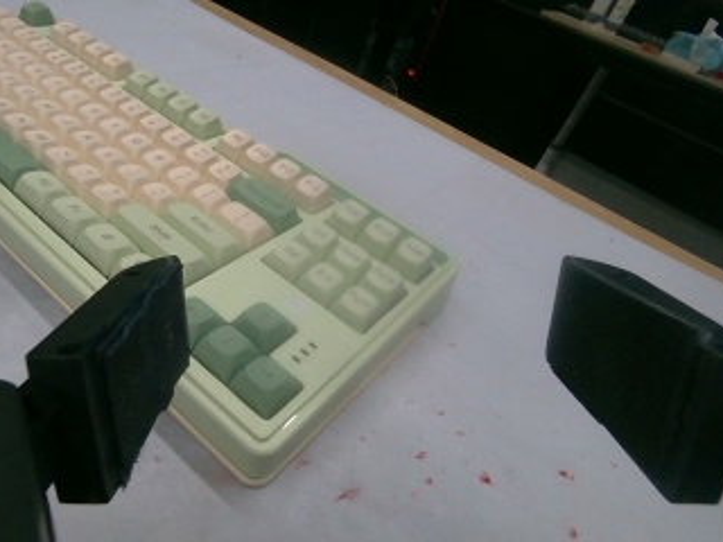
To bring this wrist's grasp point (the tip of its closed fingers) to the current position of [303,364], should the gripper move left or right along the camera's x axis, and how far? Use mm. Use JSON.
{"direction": "left", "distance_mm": 23}

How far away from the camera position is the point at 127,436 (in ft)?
0.230

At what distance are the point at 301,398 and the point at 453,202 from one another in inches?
9.89

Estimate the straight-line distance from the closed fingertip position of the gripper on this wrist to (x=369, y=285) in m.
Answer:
0.106

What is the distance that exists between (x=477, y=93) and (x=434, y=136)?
4.953ft

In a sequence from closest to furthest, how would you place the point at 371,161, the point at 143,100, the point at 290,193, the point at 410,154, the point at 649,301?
the point at 649,301
the point at 290,193
the point at 143,100
the point at 371,161
the point at 410,154

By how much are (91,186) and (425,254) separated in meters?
0.160

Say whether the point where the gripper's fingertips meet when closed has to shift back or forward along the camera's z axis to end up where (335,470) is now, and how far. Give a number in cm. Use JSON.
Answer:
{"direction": "forward", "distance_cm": 6.9}

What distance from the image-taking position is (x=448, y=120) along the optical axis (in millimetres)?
1990

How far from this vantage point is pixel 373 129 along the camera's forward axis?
1.480 feet

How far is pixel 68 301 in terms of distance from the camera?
18.7cm

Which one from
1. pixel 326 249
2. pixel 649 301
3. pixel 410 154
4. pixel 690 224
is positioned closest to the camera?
pixel 649 301

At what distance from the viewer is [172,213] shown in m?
0.217

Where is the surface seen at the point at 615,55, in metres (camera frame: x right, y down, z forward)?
(0.666, -0.568, 1.329)

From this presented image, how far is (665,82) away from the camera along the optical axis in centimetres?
125.9

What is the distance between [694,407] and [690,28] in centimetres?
180.0

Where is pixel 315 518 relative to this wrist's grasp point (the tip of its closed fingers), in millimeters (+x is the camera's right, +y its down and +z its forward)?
(-17, 78, 53)

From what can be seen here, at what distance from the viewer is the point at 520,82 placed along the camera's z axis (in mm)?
1720

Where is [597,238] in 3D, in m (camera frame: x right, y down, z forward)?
(0.193, -0.027, 0.416)

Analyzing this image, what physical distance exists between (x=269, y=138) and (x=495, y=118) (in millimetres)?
1607

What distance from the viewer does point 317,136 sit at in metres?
0.404

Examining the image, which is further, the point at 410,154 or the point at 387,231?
the point at 410,154

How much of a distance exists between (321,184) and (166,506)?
0.167 metres

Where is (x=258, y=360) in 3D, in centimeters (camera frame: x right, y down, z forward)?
(-3.6, 3.2, 17.2)

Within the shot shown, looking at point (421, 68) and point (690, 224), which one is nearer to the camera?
point (690, 224)

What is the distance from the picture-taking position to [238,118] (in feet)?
1.263

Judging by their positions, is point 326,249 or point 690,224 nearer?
point 326,249
